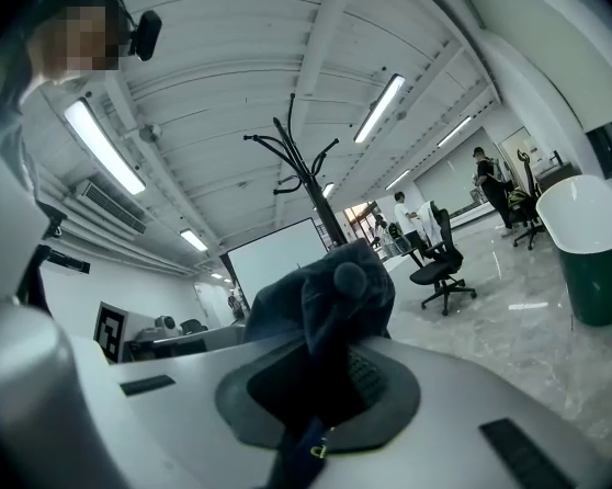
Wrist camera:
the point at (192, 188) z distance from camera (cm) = 228.6
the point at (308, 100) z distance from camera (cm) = 153.4
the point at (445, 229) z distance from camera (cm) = 147.5
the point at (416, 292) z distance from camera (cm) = 217.2
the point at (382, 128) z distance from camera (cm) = 269.0
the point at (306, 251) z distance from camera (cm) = 214.9
